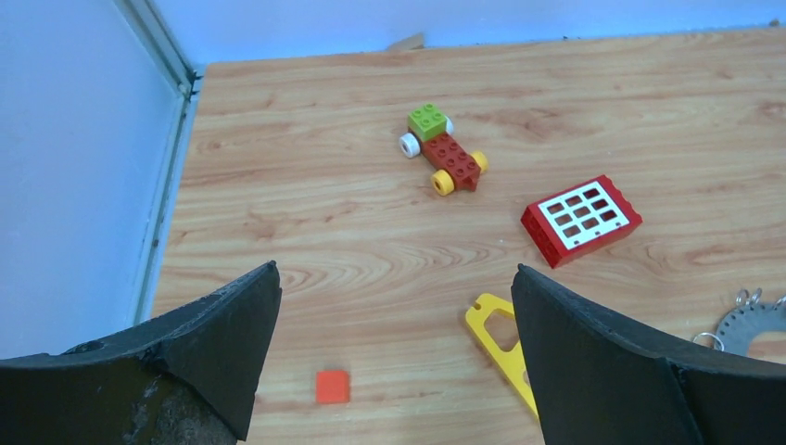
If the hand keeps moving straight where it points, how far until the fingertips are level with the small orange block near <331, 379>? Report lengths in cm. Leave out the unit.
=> 3.2
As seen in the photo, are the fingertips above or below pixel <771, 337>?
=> above
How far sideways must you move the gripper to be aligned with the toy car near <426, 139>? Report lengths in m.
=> right by 0.030
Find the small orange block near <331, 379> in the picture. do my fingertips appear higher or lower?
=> higher
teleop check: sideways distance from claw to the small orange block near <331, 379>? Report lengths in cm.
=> left by 5.7
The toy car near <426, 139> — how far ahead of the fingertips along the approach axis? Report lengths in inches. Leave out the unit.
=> 11.0
